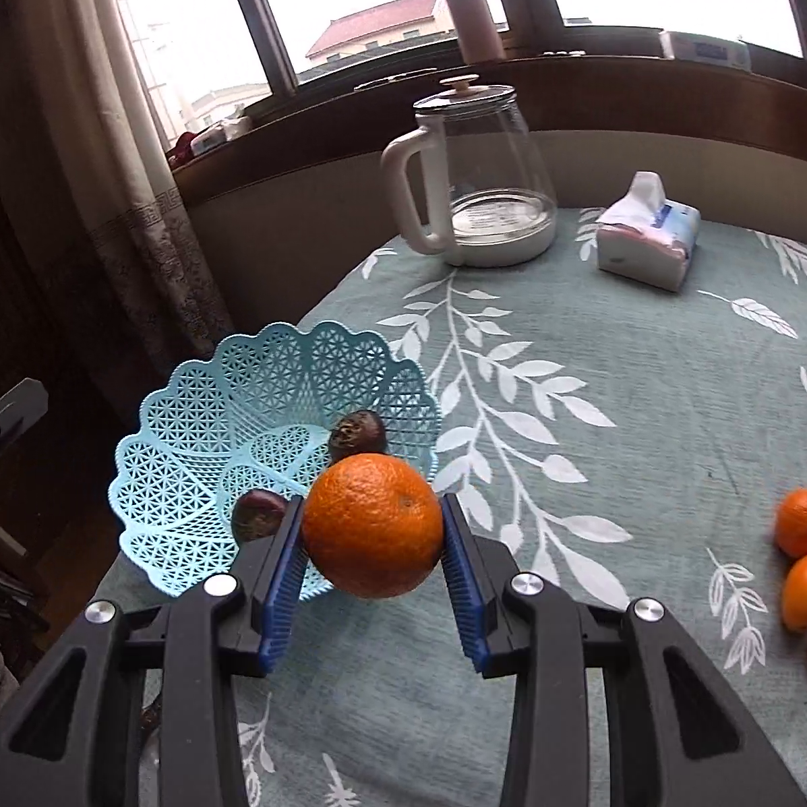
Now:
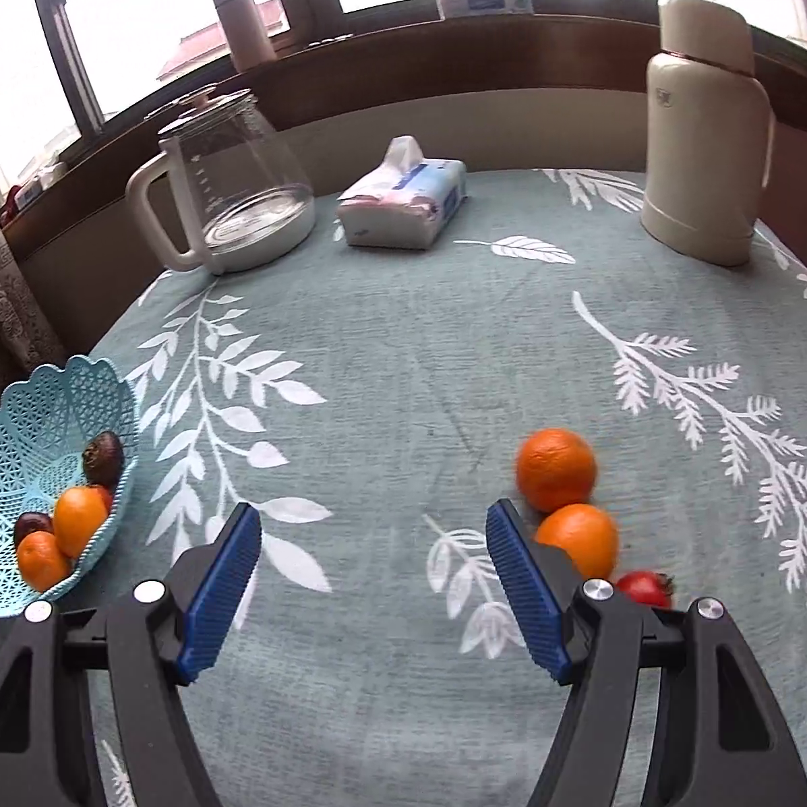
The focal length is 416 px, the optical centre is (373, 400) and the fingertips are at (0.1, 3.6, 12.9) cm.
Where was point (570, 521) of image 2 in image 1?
out of view
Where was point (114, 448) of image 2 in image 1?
[378, 430]
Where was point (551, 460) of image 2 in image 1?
out of view
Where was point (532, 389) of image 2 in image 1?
[777, 450]
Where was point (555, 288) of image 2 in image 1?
[787, 360]
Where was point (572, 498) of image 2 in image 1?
out of view
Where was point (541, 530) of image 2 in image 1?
[793, 572]
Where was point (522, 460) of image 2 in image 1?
[784, 511]
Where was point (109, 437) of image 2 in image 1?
[372, 417]
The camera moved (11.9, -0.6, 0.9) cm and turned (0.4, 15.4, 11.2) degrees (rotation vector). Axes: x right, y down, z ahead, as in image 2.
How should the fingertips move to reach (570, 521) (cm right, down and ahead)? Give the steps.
In image 1: out of view, so can't triangulate
Estimated depth ≈ 14.3 cm
Right of the camera ≈ 7.6 cm
Down from the camera ≈ 4.7 cm
From the fingertips = (right, down, depth) − fingertips = (7.6, 4.7, 14.3) − (0.1, 3.6, 12.9) = (7.5, 1.1, 1.4) cm
Would the fingertips close on that exact spot? no
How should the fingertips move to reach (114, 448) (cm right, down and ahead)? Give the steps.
In image 1: (378, 430)
Lens distortion: too large to triangulate
Estimated depth ≈ 24.7 cm
Right of the camera ≈ -18.1 cm
Down from the camera ≈ 3.4 cm
From the fingertips = (right, down, depth) − fingertips = (-18.1, 3.4, 24.7) − (0.1, 3.6, 12.9) = (-18.2, -0.2, 11.8) cm
Would the fingertips close on that exact spot? no
